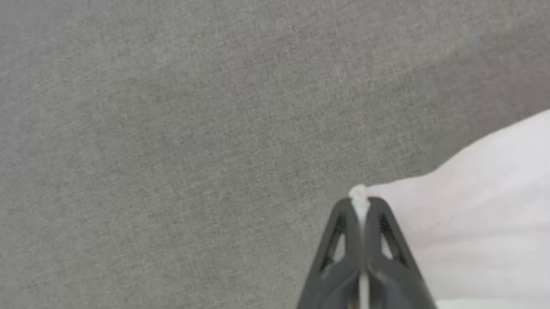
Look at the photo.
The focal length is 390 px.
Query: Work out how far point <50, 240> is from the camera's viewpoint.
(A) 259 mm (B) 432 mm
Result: A
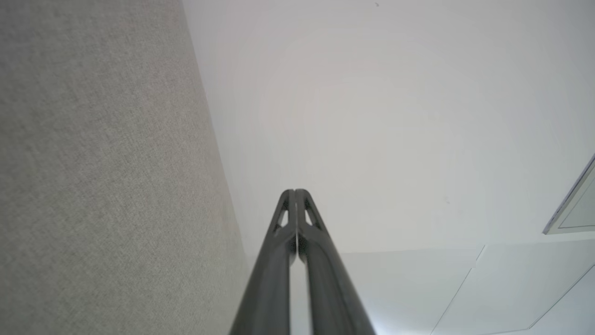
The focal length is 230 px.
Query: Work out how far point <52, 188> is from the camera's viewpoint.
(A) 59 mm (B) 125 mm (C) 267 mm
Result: B
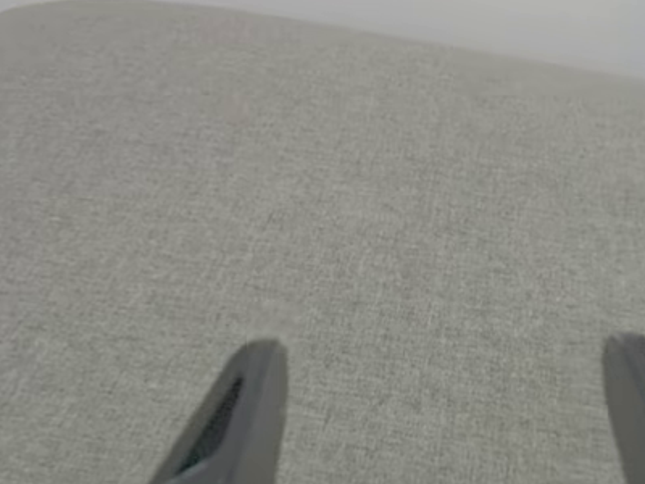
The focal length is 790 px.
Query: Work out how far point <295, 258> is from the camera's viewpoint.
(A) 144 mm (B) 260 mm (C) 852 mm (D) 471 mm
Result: B
